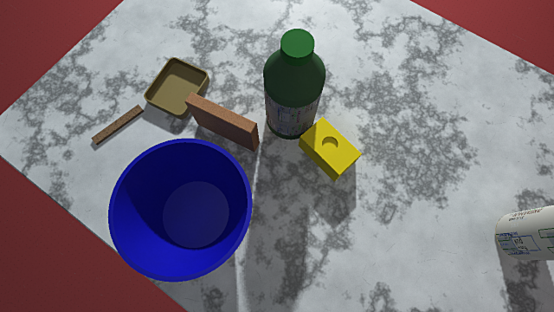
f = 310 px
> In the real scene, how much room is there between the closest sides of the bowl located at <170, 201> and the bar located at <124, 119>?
10 centimeters
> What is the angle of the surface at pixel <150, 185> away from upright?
24 deg
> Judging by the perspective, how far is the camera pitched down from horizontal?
72 deg
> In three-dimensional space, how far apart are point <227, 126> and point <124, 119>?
15 centimeters
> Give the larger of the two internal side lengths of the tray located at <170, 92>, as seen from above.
7 centimeters
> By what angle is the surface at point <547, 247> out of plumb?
0 deg
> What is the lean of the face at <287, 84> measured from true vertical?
32 deg
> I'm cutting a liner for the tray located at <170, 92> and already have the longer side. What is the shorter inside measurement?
6 centimeters
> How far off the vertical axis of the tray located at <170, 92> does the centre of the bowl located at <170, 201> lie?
17 centimeters
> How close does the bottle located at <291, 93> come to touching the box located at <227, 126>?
2 centimeters
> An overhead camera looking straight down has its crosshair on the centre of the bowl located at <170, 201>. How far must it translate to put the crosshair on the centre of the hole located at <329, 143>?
18 centimeters
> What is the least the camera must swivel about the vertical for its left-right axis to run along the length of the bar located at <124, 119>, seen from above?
42 deg
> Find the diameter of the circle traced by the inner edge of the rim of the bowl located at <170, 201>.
13 centimeters
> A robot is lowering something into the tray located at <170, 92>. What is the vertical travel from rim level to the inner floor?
1 centimeter
